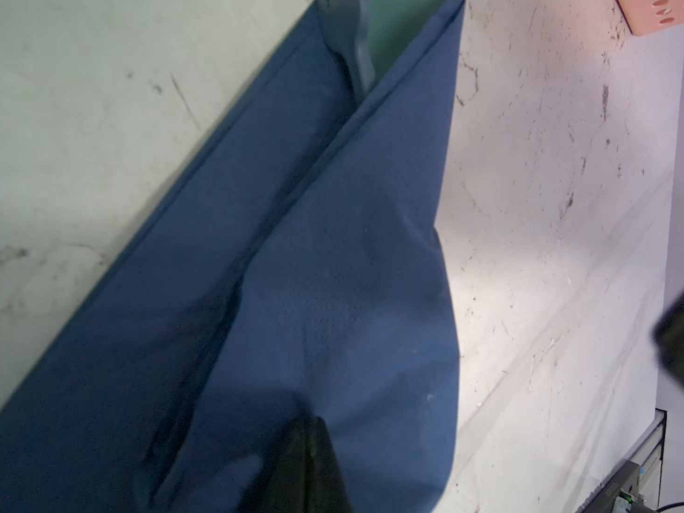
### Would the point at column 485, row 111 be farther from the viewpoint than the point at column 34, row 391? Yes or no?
yes

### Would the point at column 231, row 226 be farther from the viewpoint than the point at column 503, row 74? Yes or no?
no

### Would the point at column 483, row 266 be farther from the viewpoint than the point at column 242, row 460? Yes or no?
yes

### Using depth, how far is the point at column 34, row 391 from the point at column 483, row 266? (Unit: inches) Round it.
Best guess: 7 inches.

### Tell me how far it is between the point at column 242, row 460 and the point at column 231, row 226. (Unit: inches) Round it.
They're about 2 inches apart.

